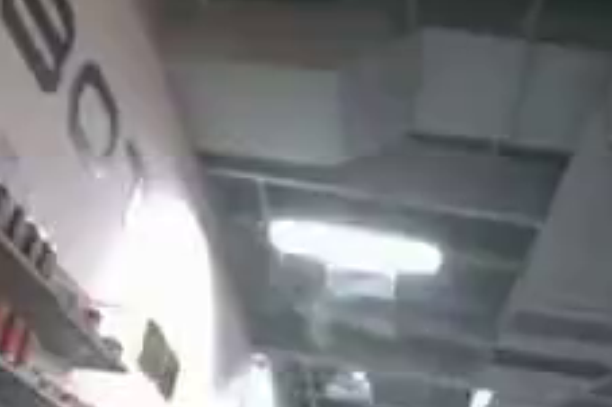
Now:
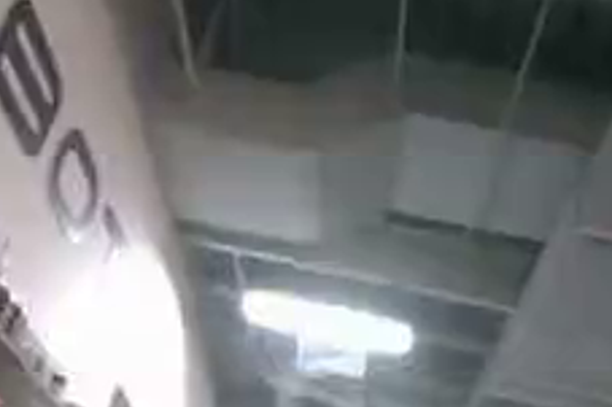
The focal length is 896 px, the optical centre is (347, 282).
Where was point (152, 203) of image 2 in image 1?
[172, 135]
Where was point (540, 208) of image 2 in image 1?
[565, 118]
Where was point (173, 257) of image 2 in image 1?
[197, 188]
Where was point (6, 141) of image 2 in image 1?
[23, 78]
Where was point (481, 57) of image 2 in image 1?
out of view
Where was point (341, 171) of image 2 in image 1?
[360, 91]
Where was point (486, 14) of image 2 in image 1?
out of view
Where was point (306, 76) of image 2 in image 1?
out of view
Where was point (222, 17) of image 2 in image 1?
out of view
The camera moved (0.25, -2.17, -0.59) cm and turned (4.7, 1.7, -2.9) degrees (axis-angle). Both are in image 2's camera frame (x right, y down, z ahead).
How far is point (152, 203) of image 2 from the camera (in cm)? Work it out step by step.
Match in image 1: (172, 135)
Lens distortion: small
Corrected for the turn = (172, 135) rotated by (-4.7, -1.7, 2.9) degrees = (152, 200)
Shift in y = 200 - 203 = -3 px, too small to triangulate
Depth: about 559.9 cm
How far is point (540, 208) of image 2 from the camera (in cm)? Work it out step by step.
Match in image 1: (565, 118)
Lens distortion: small
Corrected for the turn = (565, 118) rotated by (-4.7, -1.7, 2.9) degrees = (541, 204)
Shift in y = 204 - 208 = -4 px, too small to triangulate
Depth: about 497.4 cm
